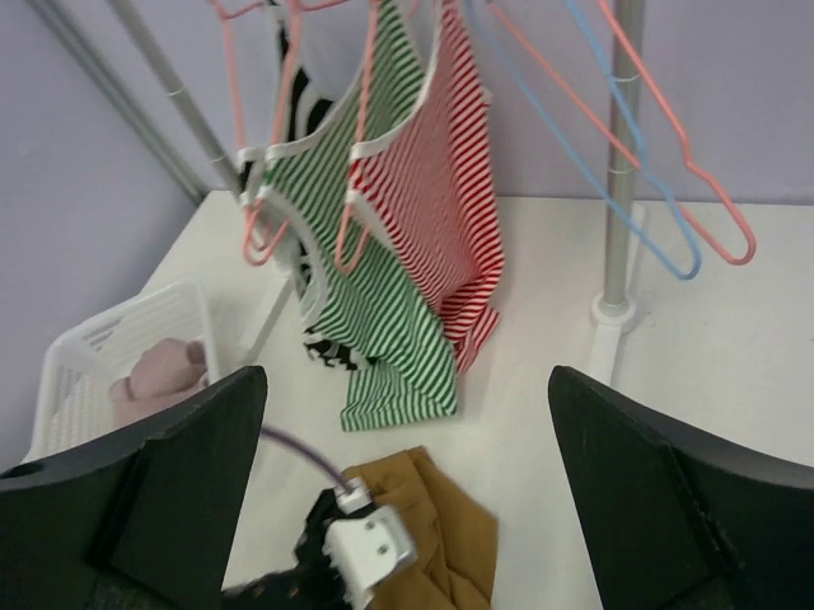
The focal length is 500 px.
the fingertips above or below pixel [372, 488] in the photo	Above.
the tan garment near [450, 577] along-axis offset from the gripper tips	3.6 cm.
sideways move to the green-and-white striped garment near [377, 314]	Left 3.8 cm.
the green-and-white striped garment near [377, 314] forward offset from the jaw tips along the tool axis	29.1 cm.
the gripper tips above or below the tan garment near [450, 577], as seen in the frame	Above.
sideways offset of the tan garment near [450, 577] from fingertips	Right 4.2 cm.
